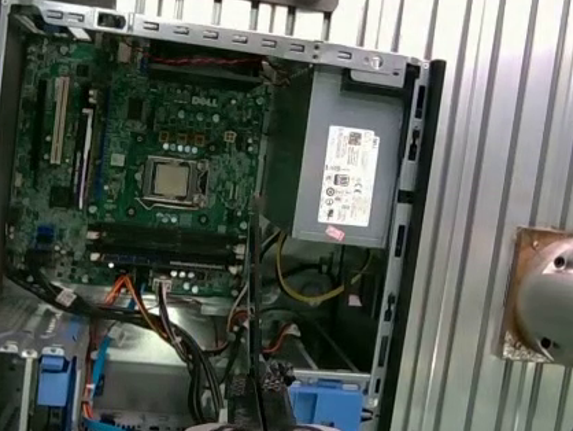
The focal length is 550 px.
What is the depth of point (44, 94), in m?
0.53
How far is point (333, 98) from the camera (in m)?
0.43
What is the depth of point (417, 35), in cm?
59.5
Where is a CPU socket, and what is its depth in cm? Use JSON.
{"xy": [174, 181], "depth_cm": 55.7}
